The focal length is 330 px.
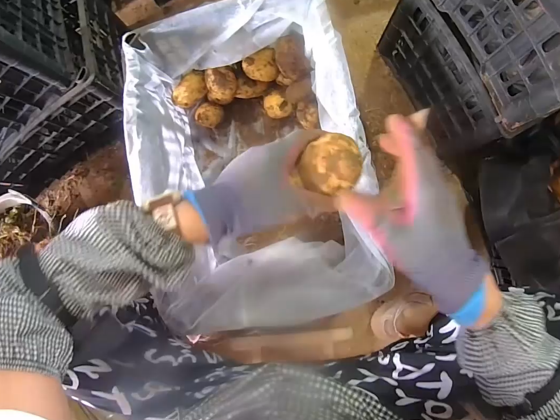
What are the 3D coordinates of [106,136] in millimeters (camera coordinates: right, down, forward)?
(-477, -198, 792)

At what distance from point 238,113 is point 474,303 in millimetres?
651

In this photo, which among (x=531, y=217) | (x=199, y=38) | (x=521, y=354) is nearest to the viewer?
(x=521, y=354)

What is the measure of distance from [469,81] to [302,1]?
314 millimetres

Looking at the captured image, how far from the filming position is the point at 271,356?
0.70 meters

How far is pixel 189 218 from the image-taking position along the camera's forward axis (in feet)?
0.91

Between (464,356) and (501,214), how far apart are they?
1.172 feet

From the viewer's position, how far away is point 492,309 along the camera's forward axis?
222 millimetres

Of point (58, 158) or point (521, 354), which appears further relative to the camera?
point (58, 158)

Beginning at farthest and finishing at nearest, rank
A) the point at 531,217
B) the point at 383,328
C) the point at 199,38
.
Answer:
the point at 383,328 → the point at 199,38 → the point at 531,217

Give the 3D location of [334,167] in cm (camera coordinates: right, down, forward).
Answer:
(5.0, -4.0, 30.3)

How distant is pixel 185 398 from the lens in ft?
1.26

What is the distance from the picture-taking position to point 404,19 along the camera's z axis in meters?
0.57

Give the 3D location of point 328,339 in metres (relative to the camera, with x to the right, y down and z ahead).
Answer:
(0.104, 0.287, 0.684)

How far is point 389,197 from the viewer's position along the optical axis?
25.0cm

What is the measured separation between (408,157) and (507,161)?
0.38 m

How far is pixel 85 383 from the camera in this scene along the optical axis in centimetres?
31.2

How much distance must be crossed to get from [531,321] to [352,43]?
2.552 feet

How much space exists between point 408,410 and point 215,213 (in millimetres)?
359

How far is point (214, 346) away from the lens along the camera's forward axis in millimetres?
754

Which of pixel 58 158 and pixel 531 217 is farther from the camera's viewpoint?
pixel 58 158

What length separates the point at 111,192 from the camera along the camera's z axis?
0.81 meters
